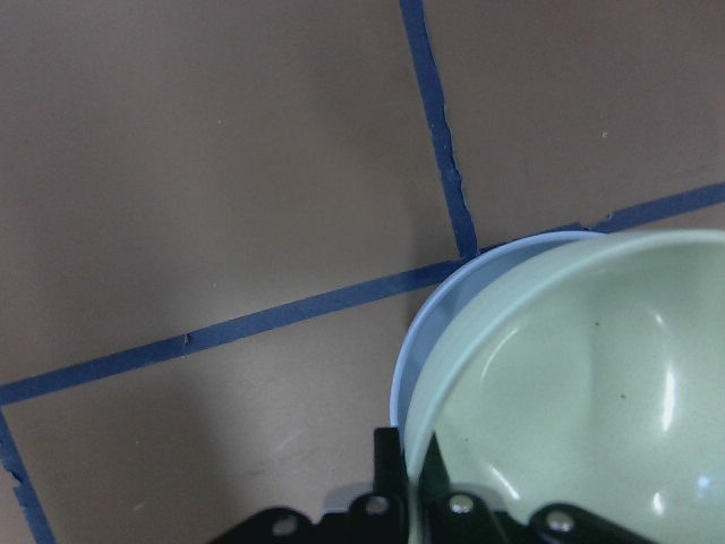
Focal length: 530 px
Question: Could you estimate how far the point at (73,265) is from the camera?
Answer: 24.4 centimeters

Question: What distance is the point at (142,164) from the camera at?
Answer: 23.8 centimeters

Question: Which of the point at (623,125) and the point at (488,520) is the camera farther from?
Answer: the point at (623,125)

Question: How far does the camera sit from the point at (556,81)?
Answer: 24.1 centimeters

